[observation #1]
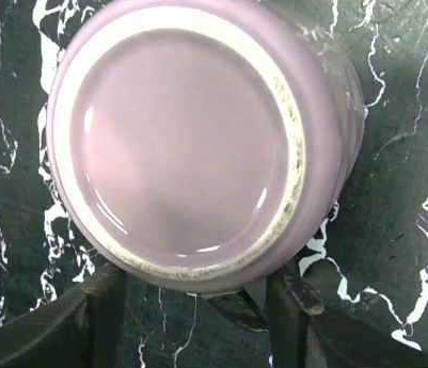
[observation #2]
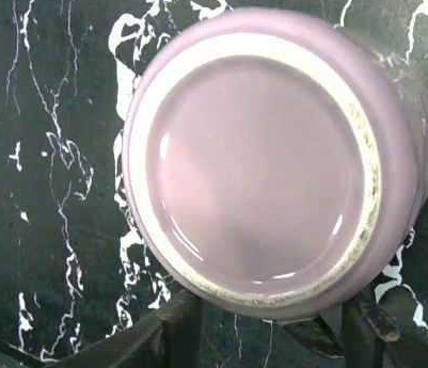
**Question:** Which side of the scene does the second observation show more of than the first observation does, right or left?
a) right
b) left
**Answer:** b) left

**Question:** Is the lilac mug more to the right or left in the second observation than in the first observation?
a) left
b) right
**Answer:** b) right

